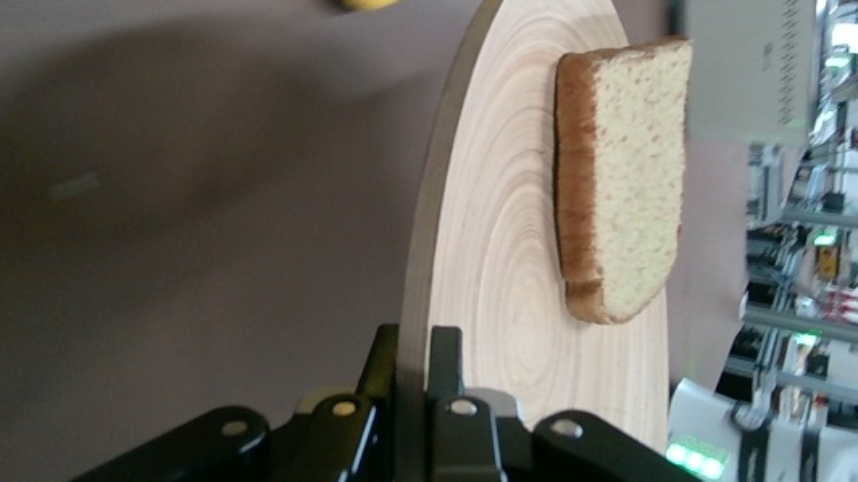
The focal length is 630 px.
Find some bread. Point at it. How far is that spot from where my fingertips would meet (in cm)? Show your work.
Where the fingertips would meet: pixel (417, 386), depth ≈ 16.4 cm
Bread: pixel (618, 95), depth ≈ 24.2 cm
Forward = object depth − fingertip depth = 24.2 − 16.4 = 7.8 cm
Right of the fingertips ≈ 7.3 cm
Down from the fingertips ≈ -8.3 cm
Straight-line distance = √(forward² + right² + down²) = √(7.8² + 7.3² + (-8.3)²) = 13.5 cm
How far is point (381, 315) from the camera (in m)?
0.364
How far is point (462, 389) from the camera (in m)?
0.134
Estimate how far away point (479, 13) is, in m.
0.202
